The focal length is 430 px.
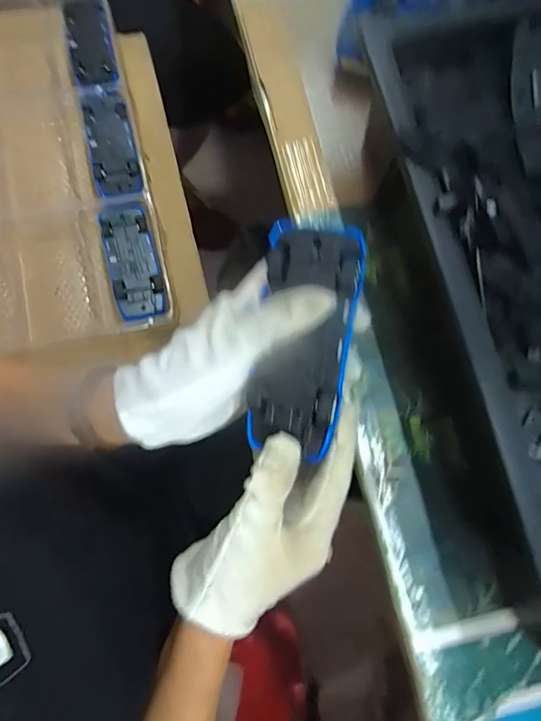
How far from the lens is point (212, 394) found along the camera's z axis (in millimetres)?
240

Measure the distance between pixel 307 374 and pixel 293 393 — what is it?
0.014m

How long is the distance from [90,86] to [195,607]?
55.7 centimetres

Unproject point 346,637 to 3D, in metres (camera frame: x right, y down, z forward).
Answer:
(0.197, 0.726, 1.170)

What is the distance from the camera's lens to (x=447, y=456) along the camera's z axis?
337 millimetres

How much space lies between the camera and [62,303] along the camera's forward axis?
0.478 m

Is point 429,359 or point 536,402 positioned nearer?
point 536,402

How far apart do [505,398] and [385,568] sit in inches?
5.89

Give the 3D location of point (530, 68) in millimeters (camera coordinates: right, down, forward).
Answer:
(176, -199, 292)

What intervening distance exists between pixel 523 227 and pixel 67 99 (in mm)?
528

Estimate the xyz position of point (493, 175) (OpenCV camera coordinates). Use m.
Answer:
(0.145, -0.121, 0.283)

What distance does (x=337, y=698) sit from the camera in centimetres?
109.6

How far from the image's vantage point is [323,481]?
0.817 ft

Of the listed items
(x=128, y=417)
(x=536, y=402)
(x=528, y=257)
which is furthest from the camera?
(x=536, y=402)

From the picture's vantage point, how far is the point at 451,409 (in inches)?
13.30

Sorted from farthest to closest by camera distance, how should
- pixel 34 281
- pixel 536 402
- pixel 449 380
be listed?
pixel 34 281 → pixel 449 380 → pixel 536 402

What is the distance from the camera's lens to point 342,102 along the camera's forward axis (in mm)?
398

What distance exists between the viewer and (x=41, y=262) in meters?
0.494

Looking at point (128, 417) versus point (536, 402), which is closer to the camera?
point (128, 417)

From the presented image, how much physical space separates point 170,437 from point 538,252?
0.254 m

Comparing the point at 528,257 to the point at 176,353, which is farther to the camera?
the point at 528,257

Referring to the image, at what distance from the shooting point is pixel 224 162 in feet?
3.530

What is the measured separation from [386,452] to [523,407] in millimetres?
99
